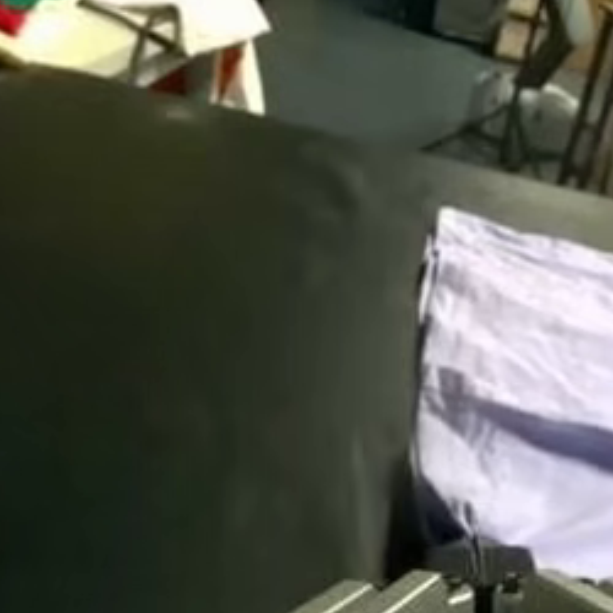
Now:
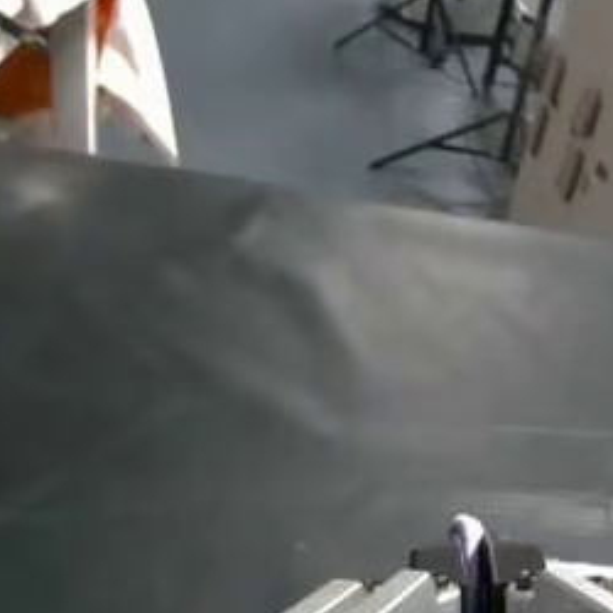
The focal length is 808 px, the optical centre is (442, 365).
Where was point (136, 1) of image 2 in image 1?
[251, 69]
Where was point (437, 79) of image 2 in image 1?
[511, 184]
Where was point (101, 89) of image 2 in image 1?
hidden
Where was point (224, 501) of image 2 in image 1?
[270, 238]
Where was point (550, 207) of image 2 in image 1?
hidden
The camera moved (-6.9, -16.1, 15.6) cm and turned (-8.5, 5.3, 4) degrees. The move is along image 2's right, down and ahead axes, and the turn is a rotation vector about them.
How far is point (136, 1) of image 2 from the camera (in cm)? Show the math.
Match in image 1: (251, 69)
Lens distortion: small
Without the rotation = (251, 69) rotated by (8.5, -5.3, -4) degrees = (127, -68)
Disparity in y = -68 - 1 = -69 px
Pixels from centre = -68 - 365 = -433 px
Depth = (focal length × move down - pixels from centre × move ahead) / disparity = (808 × (-16.1) - (-433) × 15.6) / (-69) = (-13008.8 - (-6754.8)) / (-69) = -6254 / (-69) = 90.6 cm
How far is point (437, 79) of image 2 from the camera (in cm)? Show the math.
Match in image 1: (511, 184)
Lens distortion: small
Without the rotation = (511, 184) rotated by (8.5, -5.3, -4) degrees = (420, 52)
Disparity in y = 52 - 79 = -27 px
Pixels from centre = 52 - 365 = -313 px
Depth = (focal length × move down - pixels from centre × move ahead) / disparity = (808 × (-16.1) - (-313) × 15.6) / (-27) = (-13008.8 - (-4882.8)) / (-27) = -8126 / (-27) = 301.0 cm
